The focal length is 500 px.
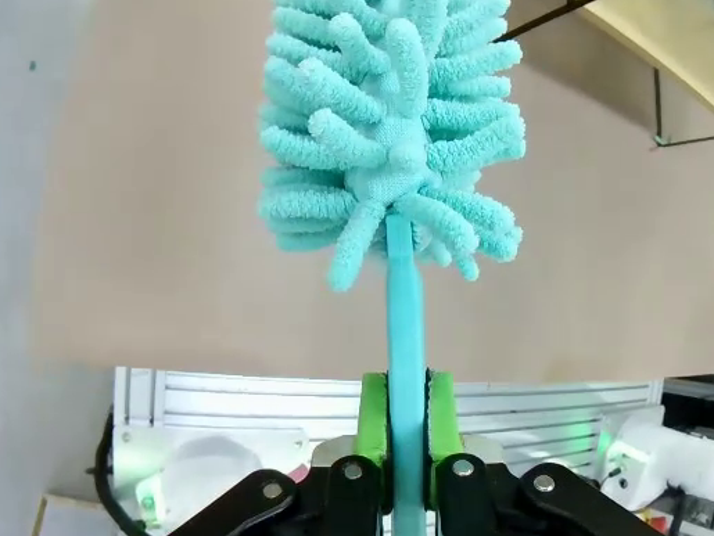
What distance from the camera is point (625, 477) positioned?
83.4 cm

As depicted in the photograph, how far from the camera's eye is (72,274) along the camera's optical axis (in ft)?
1.25

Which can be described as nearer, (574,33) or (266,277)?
(266,277)

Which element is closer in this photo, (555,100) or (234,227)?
(234,227)

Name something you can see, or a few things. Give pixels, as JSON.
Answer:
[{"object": "fluffy teal duster", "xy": [390, 105]}]

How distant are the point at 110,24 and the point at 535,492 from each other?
0.47m

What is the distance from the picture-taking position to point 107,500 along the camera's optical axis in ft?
1.61

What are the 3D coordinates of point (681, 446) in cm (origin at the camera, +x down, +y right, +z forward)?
(33.8, 60.5, 76.4)

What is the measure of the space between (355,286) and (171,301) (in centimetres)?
17.7

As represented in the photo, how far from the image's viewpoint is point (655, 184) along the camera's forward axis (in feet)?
2.32

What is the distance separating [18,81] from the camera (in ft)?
3.28

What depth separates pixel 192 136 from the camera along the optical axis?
1.381 ft

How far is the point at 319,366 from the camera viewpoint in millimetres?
477

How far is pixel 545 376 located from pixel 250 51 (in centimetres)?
51.2

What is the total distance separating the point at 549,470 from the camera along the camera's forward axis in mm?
100

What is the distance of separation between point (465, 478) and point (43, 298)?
0.40 metres

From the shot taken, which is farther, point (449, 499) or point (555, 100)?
point (555, 100)

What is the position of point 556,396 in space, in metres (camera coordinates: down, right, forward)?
(0.228, 0.350, 0.819)
